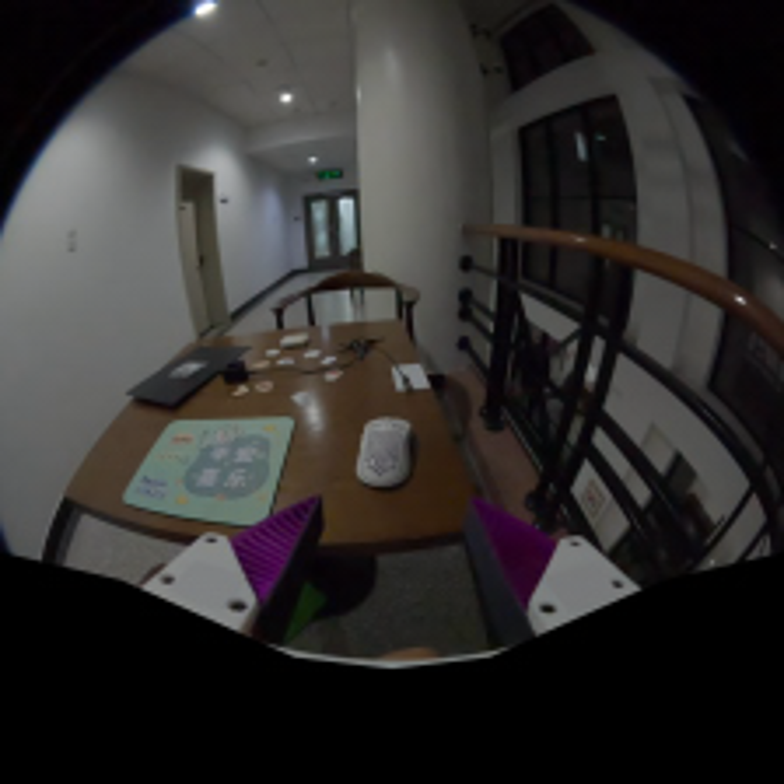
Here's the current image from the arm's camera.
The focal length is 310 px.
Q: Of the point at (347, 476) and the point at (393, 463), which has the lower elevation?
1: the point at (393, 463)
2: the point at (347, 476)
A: 2: the point at (347, 476)
